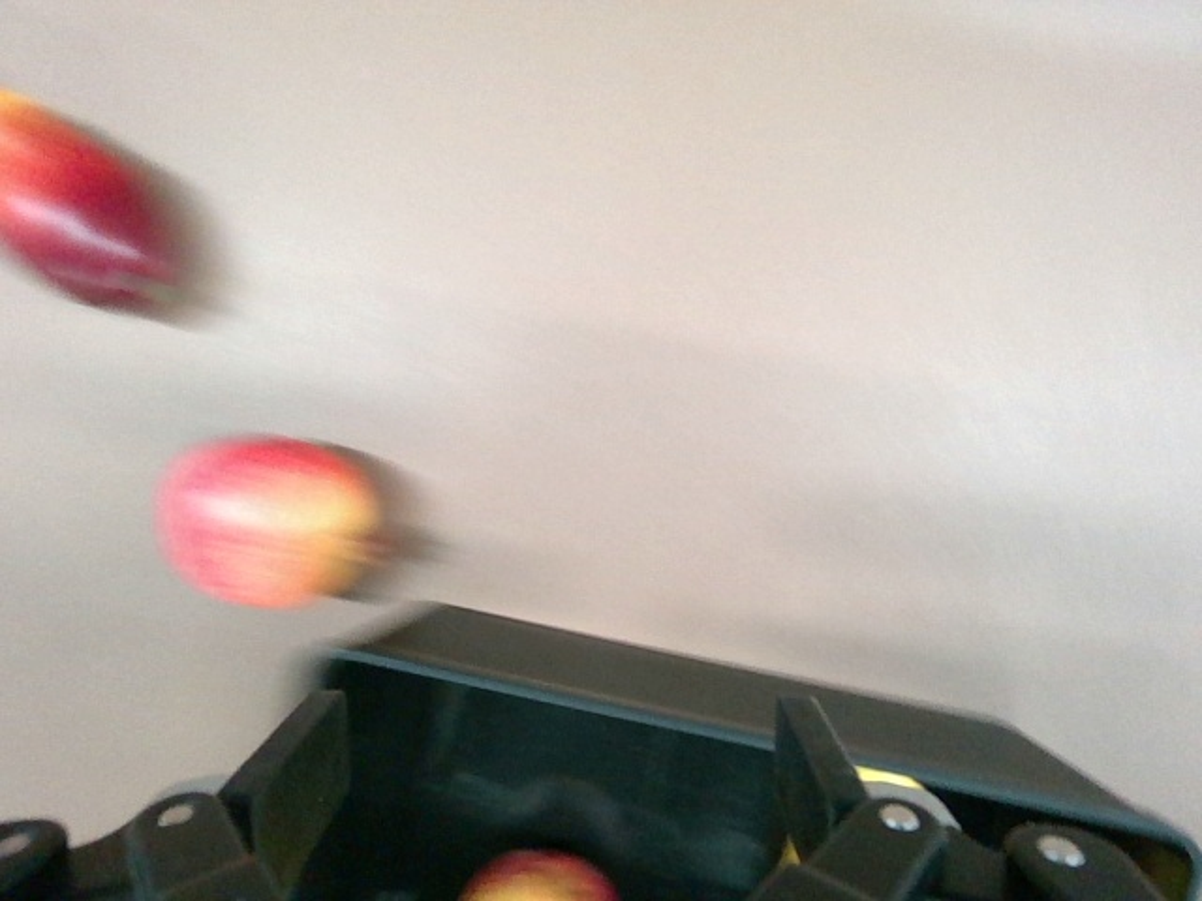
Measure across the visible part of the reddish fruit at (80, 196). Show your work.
Real span ≈ 6.2 cm
Edge pixels: (34, 268), (111, 150)
Apparent span = √((111 - 34)² + (268 - 150)²) = 141 px
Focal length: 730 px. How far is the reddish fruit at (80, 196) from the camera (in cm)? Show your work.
Depth = focal length · real span / apparent span = 730 · 6.2 / 141 = 32.1 cm
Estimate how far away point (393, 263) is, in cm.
35.2
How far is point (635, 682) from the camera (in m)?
0.290
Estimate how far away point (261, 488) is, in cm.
29.6
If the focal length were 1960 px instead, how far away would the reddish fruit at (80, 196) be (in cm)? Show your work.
Depth = focal length · real span / apparent span = 1960 · 6.2 / 141 = 86.2 cm
